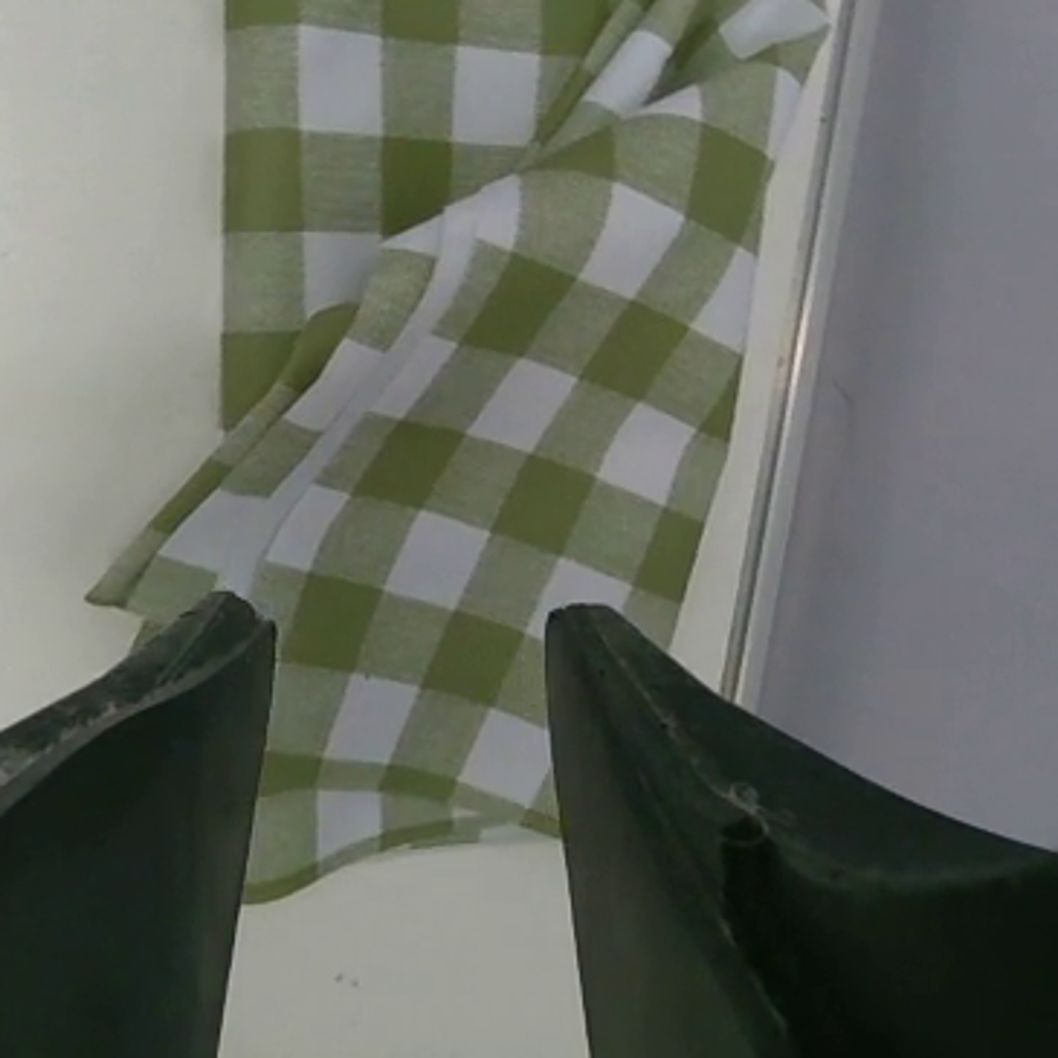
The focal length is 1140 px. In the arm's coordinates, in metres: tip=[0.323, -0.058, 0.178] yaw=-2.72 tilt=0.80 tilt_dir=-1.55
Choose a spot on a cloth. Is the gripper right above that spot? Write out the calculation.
Cloth: pixel (526, 18)
Where the gripper would land: (215, 488)
Offset right in the picture: about 0.089 m
Offset up in the picture: about 0.121 m
Picture right, in the arm's axes = (cos(yaw), sin(yaw)) = (cos(-2.72), sin(-2.72)) = (-0.912, -0.409)
Picture up, in the arm's axes = (-sin(yaw), cos(yaw)) = (0.409, -0.912)
Move = offset right * picture right + offset up * picture up = 0.089 * (-0.912, -0.409) + 0.121 * (0.409, -0.912) = (-0.032, -0.147) m
Target = tip + move = (0.323, -0.058) + (-0.032, -0.147) = (0.291, -0.205) m
Distance to move = sqrt((-0.032)^2 + (-0.147)^2) = 0.150 m
Lined up (within 0.02 m)? 0.150 >= 0.02, so no
